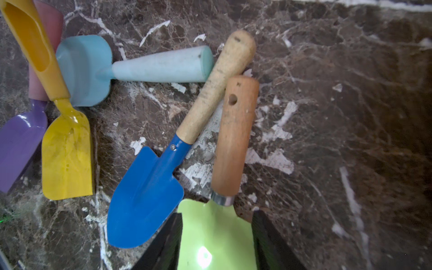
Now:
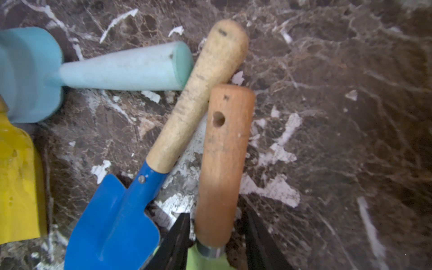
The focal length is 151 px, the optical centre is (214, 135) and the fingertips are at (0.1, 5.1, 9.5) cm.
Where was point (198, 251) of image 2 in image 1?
[213, 201]
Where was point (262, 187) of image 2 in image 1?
[264, 159]
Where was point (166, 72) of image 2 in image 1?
[195, 67]
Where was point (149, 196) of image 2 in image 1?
[176, 162]
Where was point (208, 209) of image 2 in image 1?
[222, 166]
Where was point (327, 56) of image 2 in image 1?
[319, 57]
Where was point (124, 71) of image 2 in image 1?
[164, 67]
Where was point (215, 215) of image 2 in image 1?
[228, 170]
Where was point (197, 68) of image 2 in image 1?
[218, 65]
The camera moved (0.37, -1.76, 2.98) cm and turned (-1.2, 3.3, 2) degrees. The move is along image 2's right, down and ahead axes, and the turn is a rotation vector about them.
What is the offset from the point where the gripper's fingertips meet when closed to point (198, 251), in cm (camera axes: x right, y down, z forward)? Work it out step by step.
In image 1: (213, 201)
Lens distortion: small
Corrected for the turn = (213, 201) rotated by (1.2, -3.3, -2) degrees = (207, 198)
Shift in y = 198 − 251 = -53 px
Pixels from centre = 198 − 135 = 63 px
Depth = (focal length × move down − pixels from centre × move ahead) ÷ shift = (151 × (-1.76) − 63 × 2.98) ÷ (-53) = (-265.76 − 187.74) ÷ (-53) = -453.5 ÷ (-53) = 8.6 cm
Right of the camera ≈ -0.9 cm
Down from the camera ≈ 6.1 cm
From the fingertips = (right, down, depth) − fingertips = (-0.9, 6.1, 8.6) − (0.1, 5.1, 9.5) = (-1.0, 1.0, -0.9) cm
If I closed now, would that point be between the fingertips? yes
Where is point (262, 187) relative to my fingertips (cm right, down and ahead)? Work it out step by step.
In image 1: (264, 159)
Lens distortion: small
Corrected for the turn = (264, 159) rotated by (1.2, -3.3, -2) degrees = (255, 154)
Shift in y = 154 − 187 = -33 px
Pixels from centre = 154 − 135 = 19 px
Depth = (focal length × move down − pixels from centre × move ahead) ÷ shift = (151 × (-1.76) − 19 × 2.98) ÷ (-33) = (-265.76 − 56.62) ÷ (-33) = -322.38 ÷ (-33) = 9.8 cm
Right of the camera ≈ 3.2 cm
Down from the camera ≈ 3.2 cm
From the fingertips = (right, down, depth) − fingertips = (3.2, 3.2, 9.8) − (0.1, 5.1, 9.5) = (3.1, -1.9, 0.3) cm
If I closed now, would that point be between the fingertips? maybe
